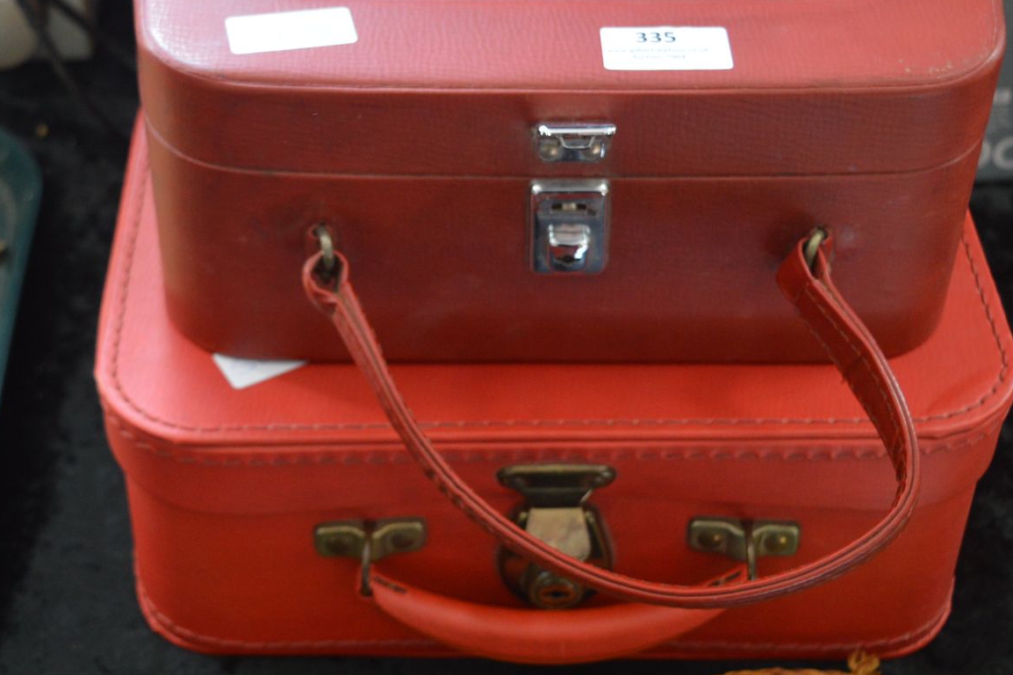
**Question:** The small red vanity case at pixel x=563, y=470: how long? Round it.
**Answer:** Approximately 29 cm.

